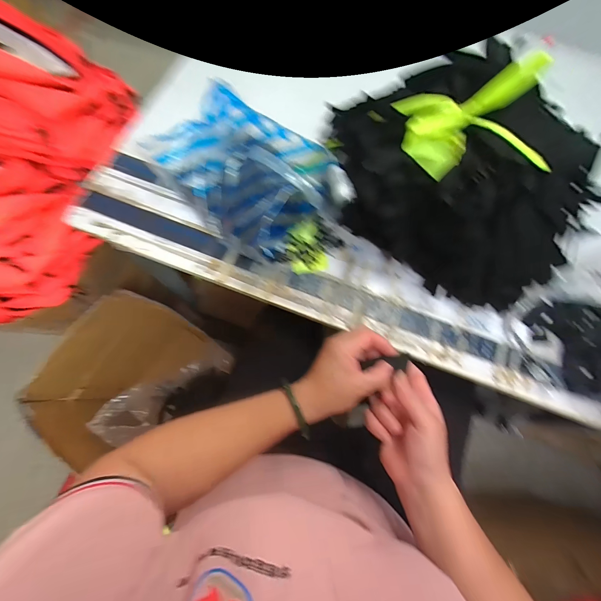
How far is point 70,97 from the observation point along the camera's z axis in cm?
61.4

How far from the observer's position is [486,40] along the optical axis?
467 millimetres

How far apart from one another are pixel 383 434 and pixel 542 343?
350mm

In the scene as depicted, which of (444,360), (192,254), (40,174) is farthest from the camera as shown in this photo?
(40,174)

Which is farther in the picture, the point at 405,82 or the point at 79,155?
the point at 79,155

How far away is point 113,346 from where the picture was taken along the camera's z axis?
0.98 metres

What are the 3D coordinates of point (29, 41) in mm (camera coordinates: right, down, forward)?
(-612, -586, 668)

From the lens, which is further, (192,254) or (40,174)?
(40,174)

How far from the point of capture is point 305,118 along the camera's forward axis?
788mm

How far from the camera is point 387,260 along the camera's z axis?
51.0 centimetres

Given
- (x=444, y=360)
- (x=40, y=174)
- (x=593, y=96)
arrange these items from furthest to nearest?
(x=593, y=96) > (x=40, y=174) > (x=444, y=360)

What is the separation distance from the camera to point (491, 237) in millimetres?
402

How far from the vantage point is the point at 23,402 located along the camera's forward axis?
0.72m

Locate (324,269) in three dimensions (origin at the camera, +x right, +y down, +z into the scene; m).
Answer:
(0.041, -0.054, 0.498)

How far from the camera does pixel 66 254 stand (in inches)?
26.36

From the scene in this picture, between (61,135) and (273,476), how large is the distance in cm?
79.7

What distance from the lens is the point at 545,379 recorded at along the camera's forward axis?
44.8cm

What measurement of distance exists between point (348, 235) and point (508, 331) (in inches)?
12.29

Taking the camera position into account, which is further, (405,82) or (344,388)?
(405,82)

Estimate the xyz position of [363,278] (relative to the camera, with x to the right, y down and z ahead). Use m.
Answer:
(0.111, -0.038, 0.506)

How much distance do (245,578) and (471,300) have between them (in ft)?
1.48

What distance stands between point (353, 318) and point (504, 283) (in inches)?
9.33

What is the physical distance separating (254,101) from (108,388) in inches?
39.28
